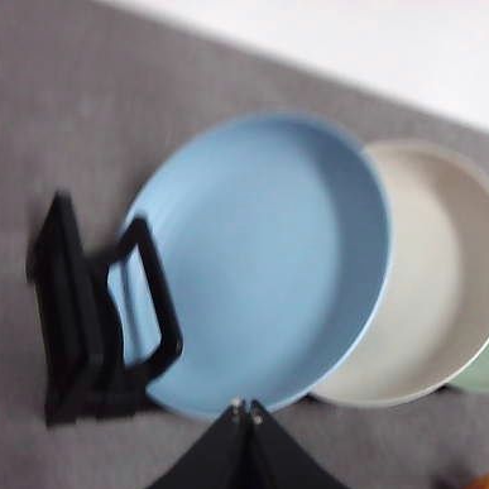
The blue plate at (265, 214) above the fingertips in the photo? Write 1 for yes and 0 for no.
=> 1
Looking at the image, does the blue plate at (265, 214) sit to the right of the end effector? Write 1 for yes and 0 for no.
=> 1
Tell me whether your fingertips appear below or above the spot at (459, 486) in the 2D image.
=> above
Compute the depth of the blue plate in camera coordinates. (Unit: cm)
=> 38.7
